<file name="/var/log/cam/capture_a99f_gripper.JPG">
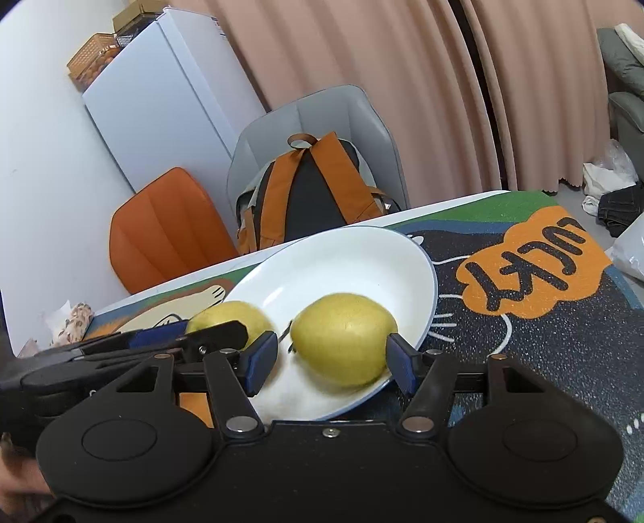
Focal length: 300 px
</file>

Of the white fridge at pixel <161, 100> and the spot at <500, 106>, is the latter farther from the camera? Yes
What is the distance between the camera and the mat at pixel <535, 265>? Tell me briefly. I'd estimate 21.3 cm.
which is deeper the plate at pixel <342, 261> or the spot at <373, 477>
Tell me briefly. The plate at pixel <342, 261> is further away.
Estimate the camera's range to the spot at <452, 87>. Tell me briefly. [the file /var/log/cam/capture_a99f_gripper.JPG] 107.4 cm or so.
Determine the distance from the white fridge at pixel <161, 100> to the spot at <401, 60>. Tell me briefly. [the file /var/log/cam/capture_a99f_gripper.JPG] I get 97.8 cm.
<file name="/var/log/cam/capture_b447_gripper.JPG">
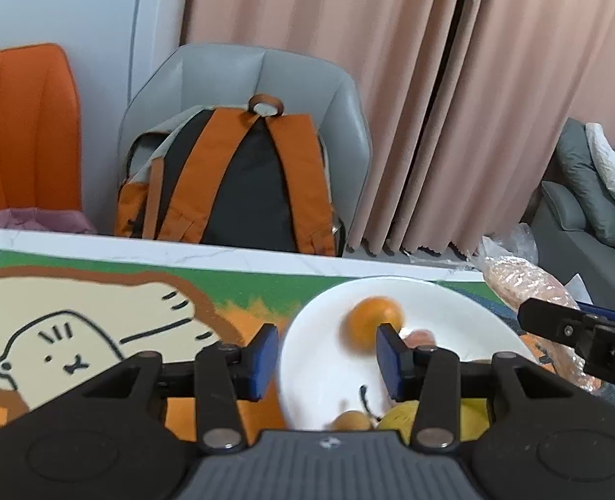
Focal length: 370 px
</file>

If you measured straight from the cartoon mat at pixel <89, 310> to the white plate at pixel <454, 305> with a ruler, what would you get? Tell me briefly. About 30.2 cm apart.
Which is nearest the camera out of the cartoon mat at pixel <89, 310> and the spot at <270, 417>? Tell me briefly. The spot at <270, 417> is closer to the camera.
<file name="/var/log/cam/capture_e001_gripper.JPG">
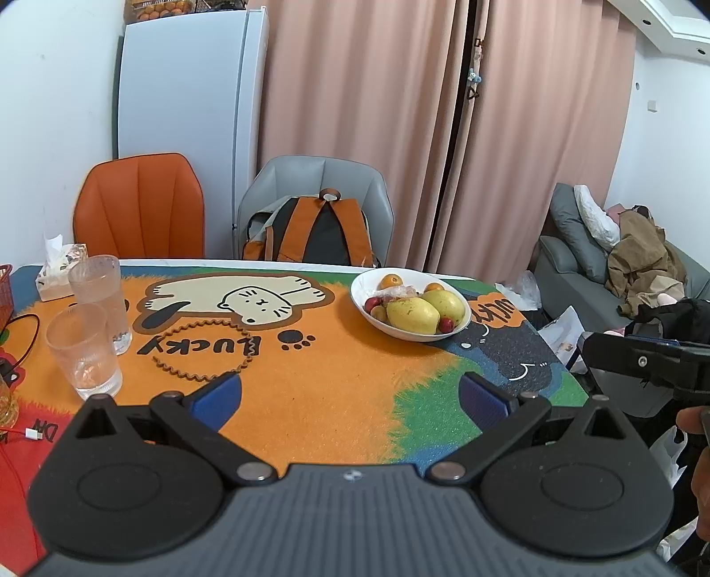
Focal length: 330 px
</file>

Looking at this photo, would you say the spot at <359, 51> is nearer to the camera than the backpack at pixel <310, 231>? No
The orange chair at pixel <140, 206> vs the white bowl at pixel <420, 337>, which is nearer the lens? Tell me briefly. The closer one is the white bowl.
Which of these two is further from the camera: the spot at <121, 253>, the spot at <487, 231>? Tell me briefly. The spot at <487, 231> is more distant.
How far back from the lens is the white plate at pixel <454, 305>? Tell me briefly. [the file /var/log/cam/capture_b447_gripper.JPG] Maybe 28.7 cm.
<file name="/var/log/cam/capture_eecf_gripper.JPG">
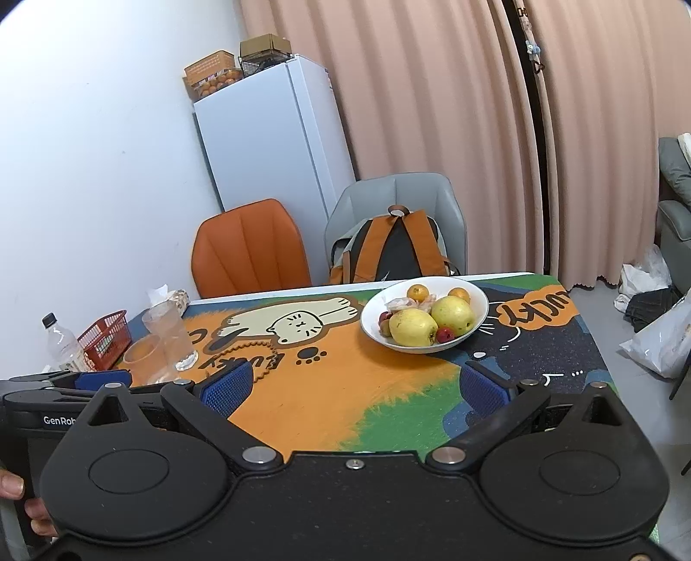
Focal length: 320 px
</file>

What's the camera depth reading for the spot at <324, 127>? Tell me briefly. I'd estimate 122.3 cm.
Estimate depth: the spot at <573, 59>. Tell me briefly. 101.6 cm.
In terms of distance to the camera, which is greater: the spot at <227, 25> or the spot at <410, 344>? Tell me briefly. It would be the spot at <227, 25>.
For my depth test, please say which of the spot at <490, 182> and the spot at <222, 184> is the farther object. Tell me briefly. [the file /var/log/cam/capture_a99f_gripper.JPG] the spot at <490, 182>
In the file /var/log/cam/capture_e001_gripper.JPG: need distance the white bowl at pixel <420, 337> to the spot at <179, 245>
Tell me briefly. Around 92.5 cm.
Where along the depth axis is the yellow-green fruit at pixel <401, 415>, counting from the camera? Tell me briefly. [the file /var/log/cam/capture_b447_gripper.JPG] The camera is 17.6 cm from the yellow-green fruit at pixel <401, 415>.
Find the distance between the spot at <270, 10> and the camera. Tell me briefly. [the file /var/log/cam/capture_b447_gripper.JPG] The spot at <270, 10> sits about 106.6 cm away.
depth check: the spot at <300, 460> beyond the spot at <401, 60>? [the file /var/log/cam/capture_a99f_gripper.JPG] No
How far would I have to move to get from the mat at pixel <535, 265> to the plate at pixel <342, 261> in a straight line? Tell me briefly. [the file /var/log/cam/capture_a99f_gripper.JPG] Roughly 18.2 cm.
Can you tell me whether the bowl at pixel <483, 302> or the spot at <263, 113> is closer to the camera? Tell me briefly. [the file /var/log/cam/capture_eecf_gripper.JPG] That would be the bowl at pixel <483, 302>.
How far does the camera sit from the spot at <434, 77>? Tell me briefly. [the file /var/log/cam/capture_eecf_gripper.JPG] I'd say 129.6 cm.
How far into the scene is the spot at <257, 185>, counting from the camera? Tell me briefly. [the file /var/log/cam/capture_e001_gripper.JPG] 93.5 cm.
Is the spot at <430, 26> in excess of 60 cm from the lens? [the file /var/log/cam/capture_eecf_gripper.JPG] Yes
